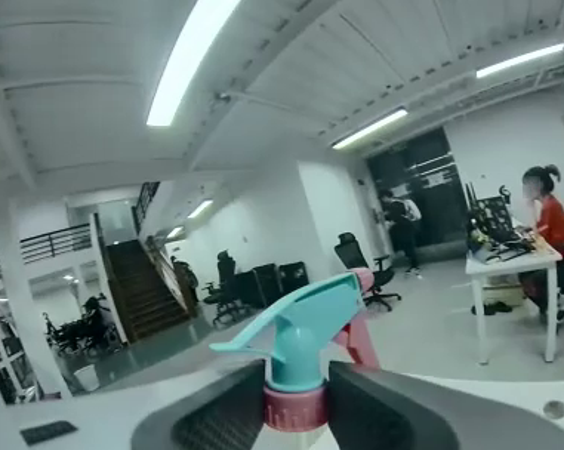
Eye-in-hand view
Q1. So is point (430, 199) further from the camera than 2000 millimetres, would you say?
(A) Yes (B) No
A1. (A)

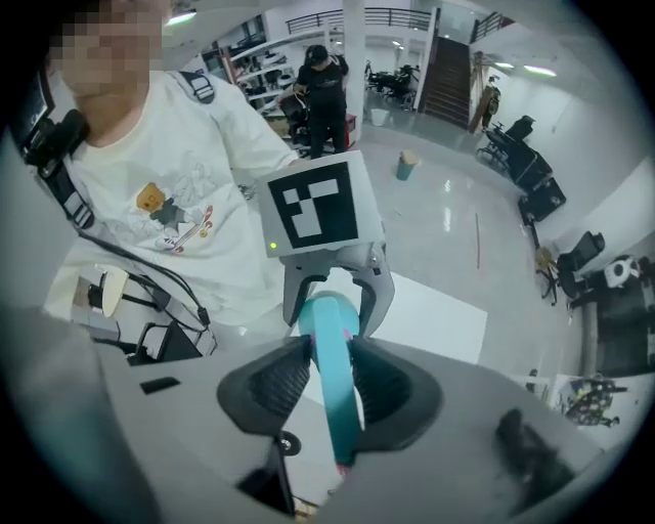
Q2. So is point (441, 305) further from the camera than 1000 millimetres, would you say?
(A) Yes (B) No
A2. (B)

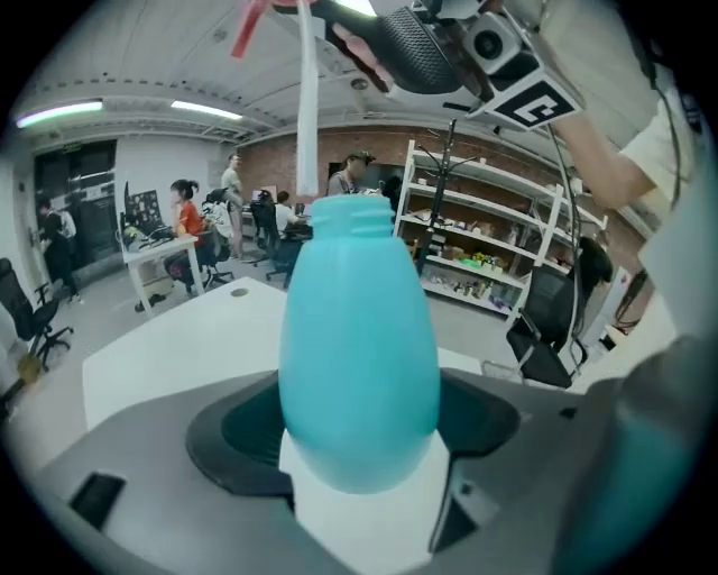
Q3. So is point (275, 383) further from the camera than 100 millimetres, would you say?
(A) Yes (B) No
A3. (B)

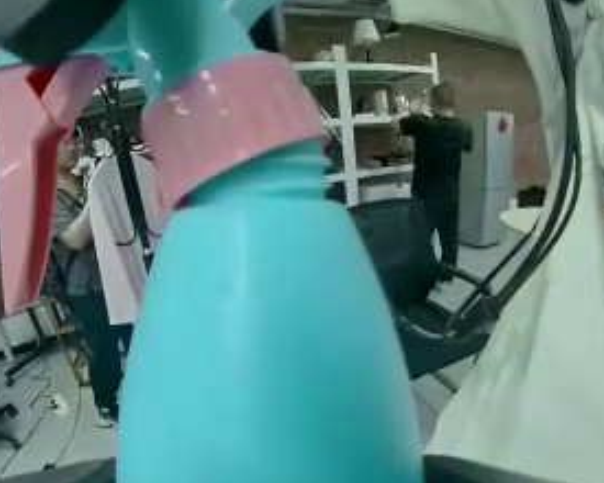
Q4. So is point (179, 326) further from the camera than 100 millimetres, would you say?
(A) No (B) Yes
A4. (A)

